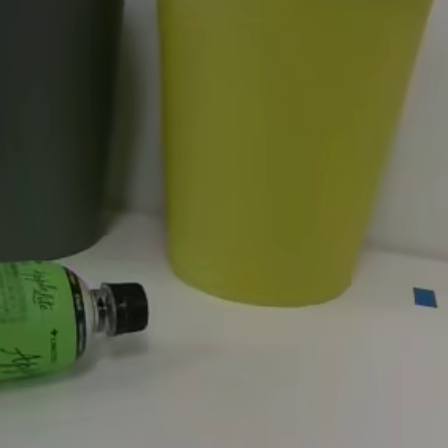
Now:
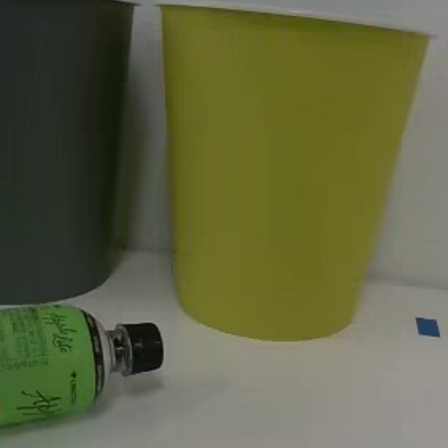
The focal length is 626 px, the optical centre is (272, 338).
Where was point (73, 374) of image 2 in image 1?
[54, 332]
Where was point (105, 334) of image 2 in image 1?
[89, 293]
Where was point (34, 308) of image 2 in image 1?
[15, 264]
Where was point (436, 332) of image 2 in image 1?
[433, 303]
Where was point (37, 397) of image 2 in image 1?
[16, 355]
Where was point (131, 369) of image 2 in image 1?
[114, 329]
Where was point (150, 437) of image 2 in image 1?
[132, 399]
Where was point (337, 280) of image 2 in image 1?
[332, 246]
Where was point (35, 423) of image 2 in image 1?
[16, 382]
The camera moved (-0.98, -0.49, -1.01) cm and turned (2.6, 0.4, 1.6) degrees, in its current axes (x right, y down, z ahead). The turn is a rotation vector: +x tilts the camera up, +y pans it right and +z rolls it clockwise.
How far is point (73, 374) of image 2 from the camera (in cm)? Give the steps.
Same point in image 1: (54, 332)
Lens distortion: small
Without the rotation = (54, 332) rotated by (-2.6, -0.4, -1.6) degrees = (49, 367)
Parallax in x = 49 - 73 = -24 px
Pixels from centre = 49 - 272 = -223 px
Depth = (focal length · move right - pixels from centre · move ahead) / parallax = (626 · (-0.98) - (-223) · (-1.01)) / (-24) = (-613.48 - 225.23) / (-24) = -838.71 / (-24) = 34.9 cm
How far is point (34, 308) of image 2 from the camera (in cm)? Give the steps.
Same point in image 1: (15, 264)
Lens distortion: small
Without the rotation = (15, 264) rotated by (-2.6, -0.4, -1.6) degrees = (9, 300)
Parallax in x = 9 - 34 = -25 px
Pixels from centre = 9 - 272 = -263 px
Depth = (focal length · move right - pixels from centre · move ahead) / parallax = (626 · (-0.98) - (-263) · (-1.01)) / (-25) = (-613.48 - 265.63) / (-25) = -879.11 / (-25) = 35.2 cm
